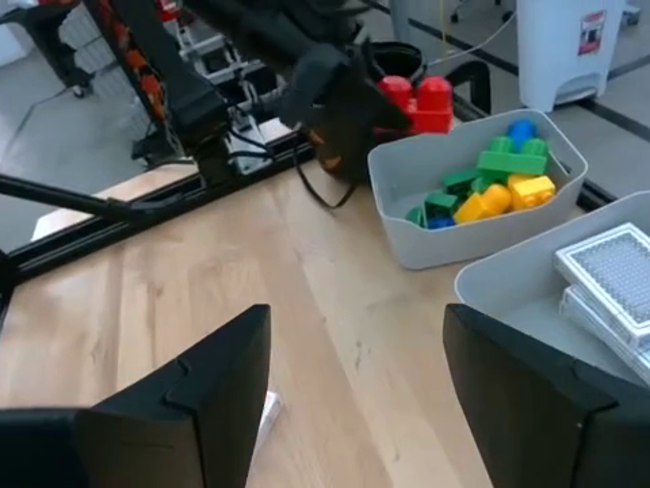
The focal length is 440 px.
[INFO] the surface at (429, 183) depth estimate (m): 0.535
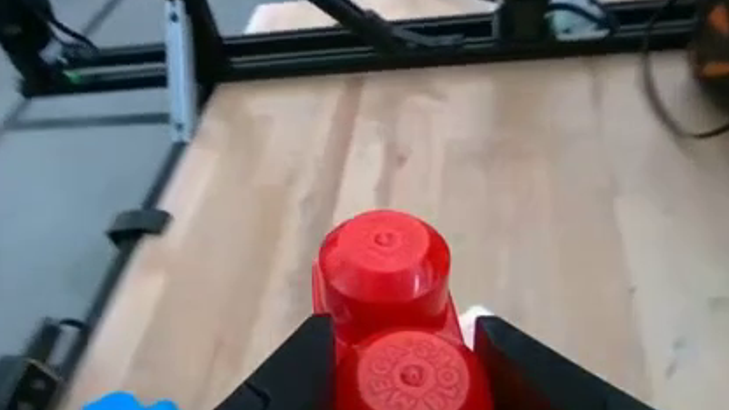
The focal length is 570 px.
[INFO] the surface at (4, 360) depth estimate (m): 0.388
